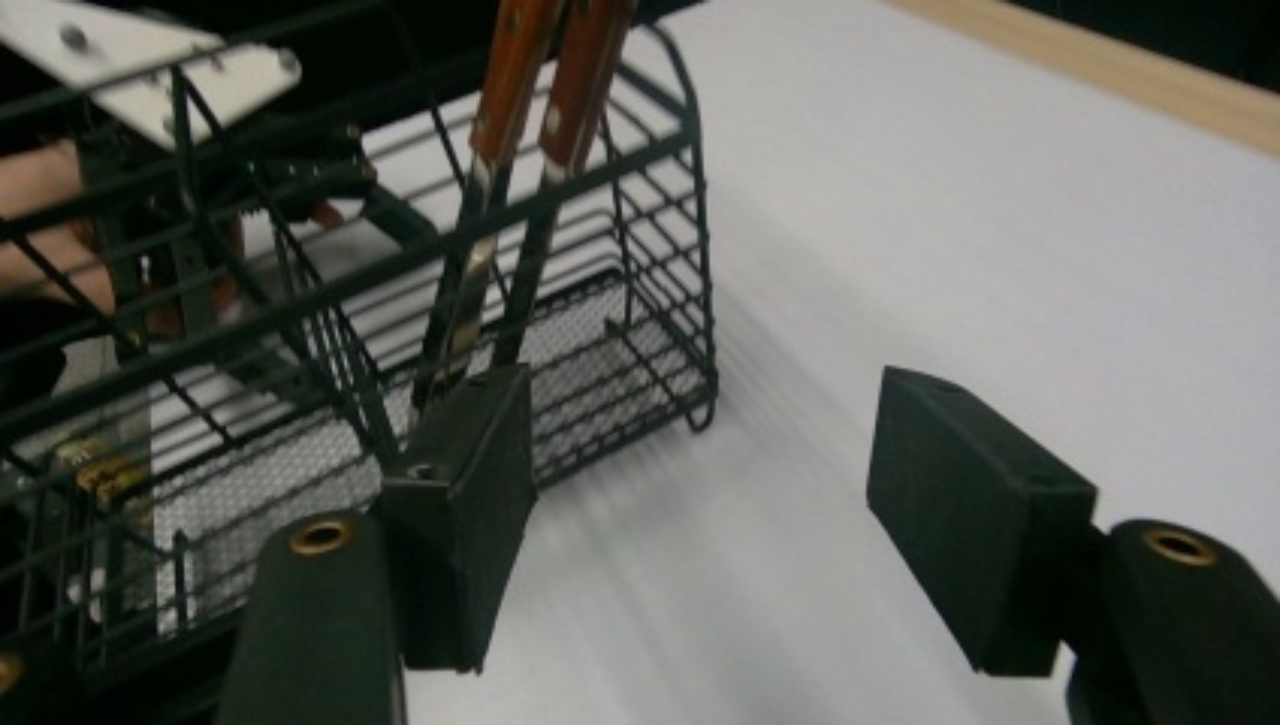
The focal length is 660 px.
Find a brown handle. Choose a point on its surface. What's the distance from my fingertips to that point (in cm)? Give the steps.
Where the fingertips would meet: pixel (690, 400), depth ≈ 11.2 cm
Brown handle: pixel (584, 104), depth ≈ 15.6 cm
Ahead = object depth − fingertip depth = 15.6 − 11.2 = 4.4 cm
Right of the fingertips ≈ -2.2 cm
Down from the fingertips ≈ -6.8 cm
Total distance = √(ahead² + right² + down²) = √(4.4² + (-2.2)² + (-6.8)²) = 8.4 cm
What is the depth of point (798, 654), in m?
0.197
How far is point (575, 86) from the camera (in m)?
0.154
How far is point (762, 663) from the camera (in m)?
0.197
